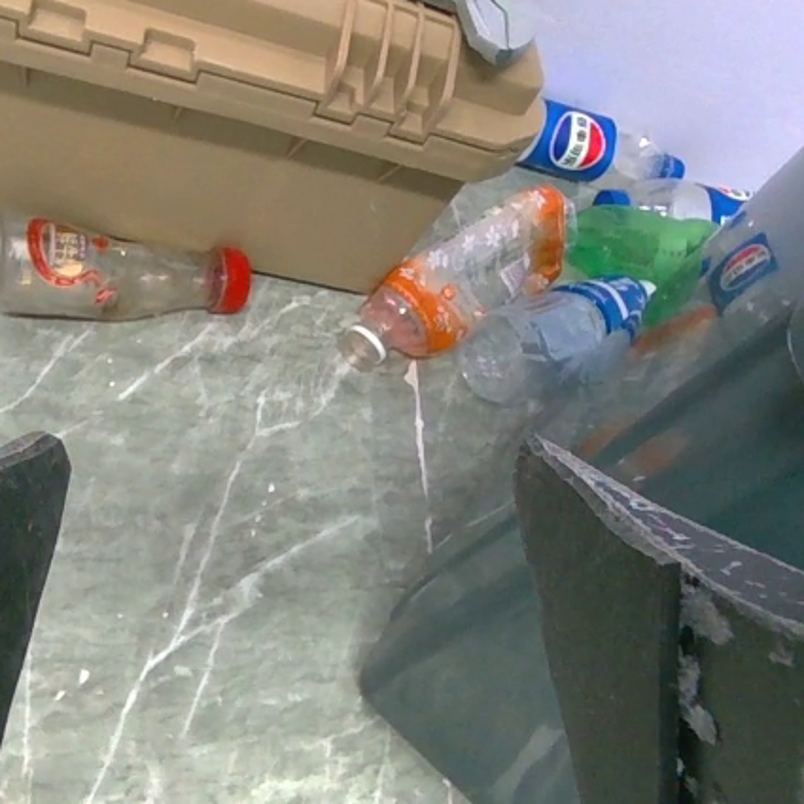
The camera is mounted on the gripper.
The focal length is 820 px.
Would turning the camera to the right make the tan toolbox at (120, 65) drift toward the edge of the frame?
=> yes
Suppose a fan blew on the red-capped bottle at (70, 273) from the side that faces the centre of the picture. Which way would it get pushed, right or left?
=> left
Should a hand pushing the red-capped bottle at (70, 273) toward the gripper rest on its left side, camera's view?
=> yes
